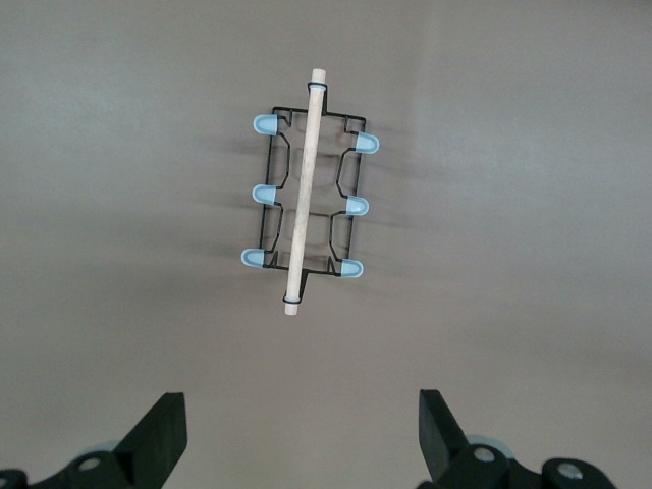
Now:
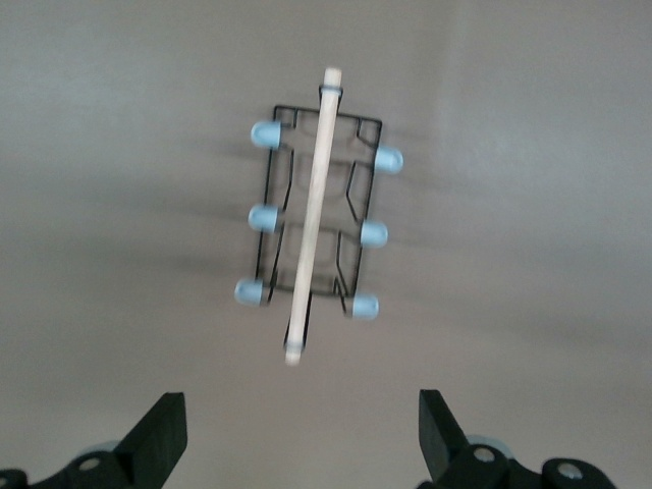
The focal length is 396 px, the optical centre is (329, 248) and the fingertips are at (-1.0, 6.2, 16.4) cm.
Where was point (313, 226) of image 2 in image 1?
[305, 196]
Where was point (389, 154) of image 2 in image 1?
[368, 139]
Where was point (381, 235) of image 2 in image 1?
[363, 206]
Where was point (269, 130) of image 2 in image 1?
[268, 121]
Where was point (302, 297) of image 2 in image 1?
[297, 260]
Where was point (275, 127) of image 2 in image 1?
[273, 118]
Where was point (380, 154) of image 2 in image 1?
[360, 139]
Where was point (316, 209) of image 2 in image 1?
[307, 183]
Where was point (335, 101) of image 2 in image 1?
[321, 94]
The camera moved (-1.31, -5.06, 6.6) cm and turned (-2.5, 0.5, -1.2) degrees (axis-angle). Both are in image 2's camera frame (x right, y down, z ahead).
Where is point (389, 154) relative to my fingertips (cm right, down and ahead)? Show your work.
In image 1: (368, 139)
Lens distortion: small
Corrected for the turn = (368, 139) rotated by (2.5, -0.5, 1.2) degrees = (367, 121)
Disparity in y = 121 − 154 = -33 px
Pixels from centre = 121 − 248 = -127 px
Depth = (focal length × move down − pixels from centre × move ahead) ÷ disparity = (396 × (-5.06) − (-127) × 6.6) ÷ (-33) = (-2003.76 − (-838.2)) ÷ (-33) = -1165.56 ÷ (-33) = 35.3 cm
Right of the camera = (x − centre x) × depth ÷ focal length = (389 − 329) × 35.3 ÷ 396 = 5.3 cm
Down from the camera = (y − centre y) × depth ÷ focal length = (154 − 248) × 35.3 ÷ 396 = -8.4 cm
From the fingertips = (right, down, depth) − fingertips = (5.3, -8.4, 35.3) − (-1.0, 6.2, 16.4) = (6.3, -14.6, 18.9) cm
Between the fingers? no
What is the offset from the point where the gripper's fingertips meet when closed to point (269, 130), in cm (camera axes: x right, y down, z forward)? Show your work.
In image 1: (268, 121)
Lens distortion: small
Corrected for the turn = (268, 121) rotated by (2.5, -0.5, 1.2) degrees = (266, 100)
Disparity in y = 100 − 130 = -30 px
Pixels from centre = 100 − 248 = -148 px
Depth = (focal length × move down − pixels from centre × move ahead) ÷ disparity = (396 × (-5.06) − (-148) × 6.6) ÷ (-30) = (-2003.76 − (-976.8)) ÷ (-30) = -1026.96 ÷ (-30) = 34.2 cm
Right of the camera = (x − centre x) × depth ÷ focal length = (269 − 329) × 34.2 ÷ 396 = -5.2 cm
Down from the camera = (y − centre y) × depth ÷ focal length = (130 − 248) × 34.2 ÷ 396 = -10.2 cm
From the fingertips = (right, down, depth) − fingertips = (-5.2, -10.2, 34.2) − (-1.0, 6.2, 16.4) = (-4.2, -16.4, 17.8) cm
Between the fingers? no
